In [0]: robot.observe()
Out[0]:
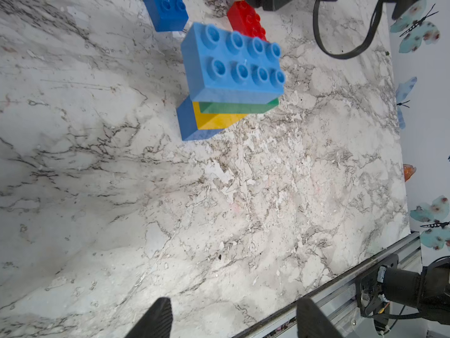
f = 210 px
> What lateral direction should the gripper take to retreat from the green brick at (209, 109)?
right
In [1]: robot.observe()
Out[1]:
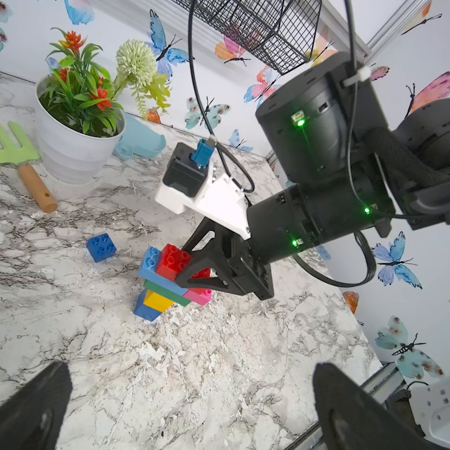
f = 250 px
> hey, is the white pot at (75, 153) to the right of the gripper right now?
No.
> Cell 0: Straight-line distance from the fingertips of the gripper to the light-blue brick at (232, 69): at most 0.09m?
No.
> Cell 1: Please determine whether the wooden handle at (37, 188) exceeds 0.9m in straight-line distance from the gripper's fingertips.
No.
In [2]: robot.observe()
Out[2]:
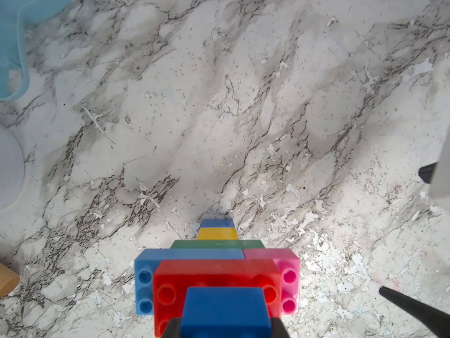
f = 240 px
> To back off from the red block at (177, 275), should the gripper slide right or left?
right
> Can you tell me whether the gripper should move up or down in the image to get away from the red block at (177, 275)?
down
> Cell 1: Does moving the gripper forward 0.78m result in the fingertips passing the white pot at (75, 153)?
Yes.
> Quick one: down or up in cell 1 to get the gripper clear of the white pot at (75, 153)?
down
